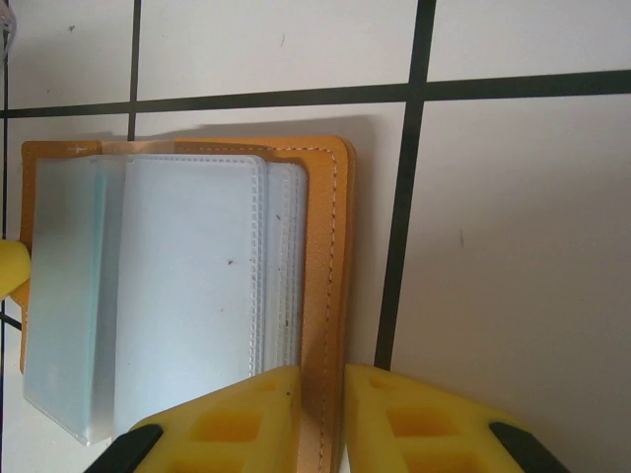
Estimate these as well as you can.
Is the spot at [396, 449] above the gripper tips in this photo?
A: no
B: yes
A
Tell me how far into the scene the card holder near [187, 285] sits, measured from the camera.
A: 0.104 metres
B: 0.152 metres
A
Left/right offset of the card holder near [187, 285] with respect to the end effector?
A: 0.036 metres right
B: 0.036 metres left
B
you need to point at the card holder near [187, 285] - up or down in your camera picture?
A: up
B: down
A
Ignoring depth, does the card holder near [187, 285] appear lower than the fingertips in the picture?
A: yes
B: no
B
